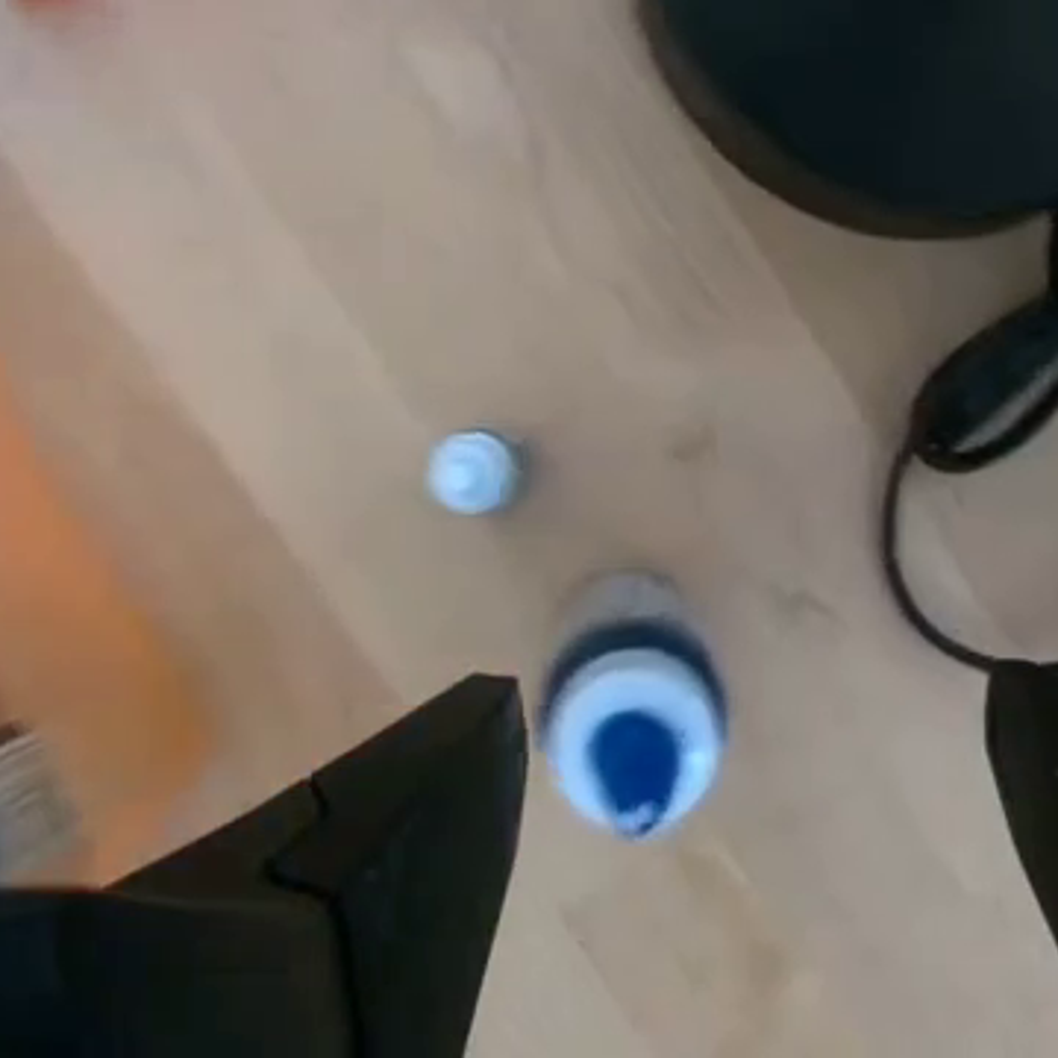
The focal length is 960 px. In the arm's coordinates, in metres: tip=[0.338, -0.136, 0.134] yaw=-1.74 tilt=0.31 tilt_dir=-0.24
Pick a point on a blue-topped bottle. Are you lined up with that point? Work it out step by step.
Blue-topped bottle: at (627, 733)
Spot straight below the gripper: (693, 575)
Offset right in the picture ≈ -0.015 m
Offset up in the picture ≈ -0.018 m
Picture right, in the arm's axes = (cos(yaw), sin(yaw)) = (cos(-1.74), sin(-1.74)) = (-0.168, -0.986)
Picture up, in the arm's axes = (-sin(yaw), cos(yaw)) = (0.986, -0.168)
Move = offset right × picture right + offset up × picture up = -0.015 × (-0.168, -0.986) + (-0.018) × (0.986, -0.168) = (-0.015, 0.018) m
New position = tip + move = (0.338, -0.136) + (-0.015, 0.018) = (0.323, -0.118) m
Distance to move = √((-0.015)² + 0.018²) = 0.023 m
Lined up (within 0.02 m)? 0.023 ≥ 0.02, so no
